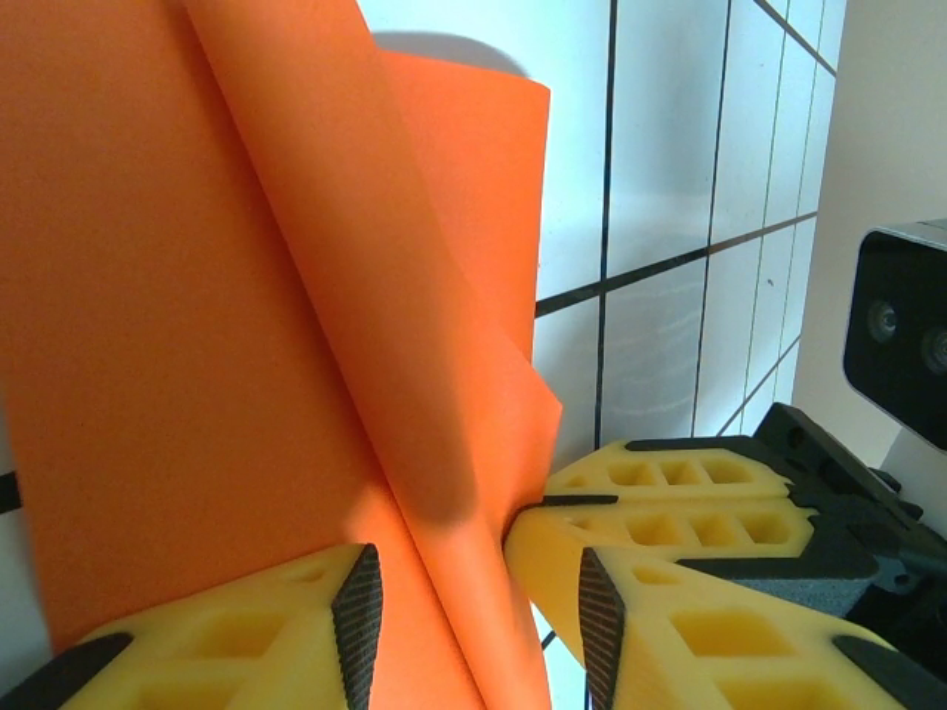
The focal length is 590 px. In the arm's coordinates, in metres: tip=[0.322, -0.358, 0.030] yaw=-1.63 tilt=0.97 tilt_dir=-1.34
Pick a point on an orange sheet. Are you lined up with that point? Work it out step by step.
Orange sheet: at (193, 447)
Where the gripper would land if lowered straight down: (430, 551)
Error right in the image ≈ -0.033 m
Error up in the image ≈ 0.027 m
Image right, in the arm's axes = (cos(yaw), sin(yaw)) = (cos(-1.63), sin(-1.63)) = (-0.059, -0.998)
Image up, in the arm's axes = (-sin(yaw), cos(yaw)) = (0.998, -0.059)
Move = error right · image right + error up · image up = -0.033 · (-0.059, -0.998) + 0.027 · (0.998, -0.059) = (0.029, 0.031) m
New position = tip + move = (0.322, -0.358) + (0.029, 0.031) = (0.351, -0.327) m
Length of the move = √(0.029² + 0.031²) = 0.042 m
Lined up (within 0.02 m)? 0.042 ≥ 0.02, so no
